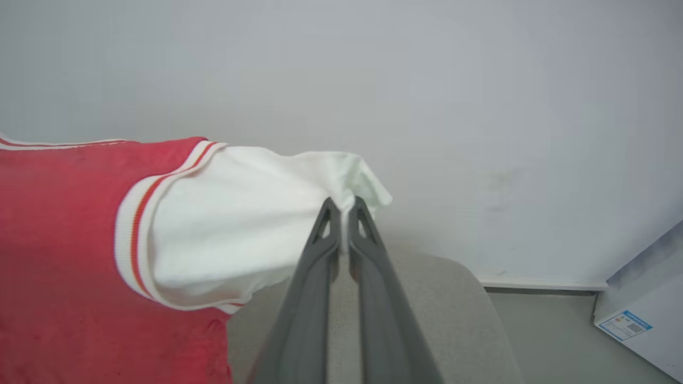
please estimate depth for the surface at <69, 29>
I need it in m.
About 0.387 m
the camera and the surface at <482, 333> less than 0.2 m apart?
No
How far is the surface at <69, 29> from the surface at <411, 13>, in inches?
About 21.3 in
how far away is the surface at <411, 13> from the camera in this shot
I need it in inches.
About 15.2 in
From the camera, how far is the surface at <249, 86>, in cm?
About 44.8 cm
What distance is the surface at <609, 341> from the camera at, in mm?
About 649 mm
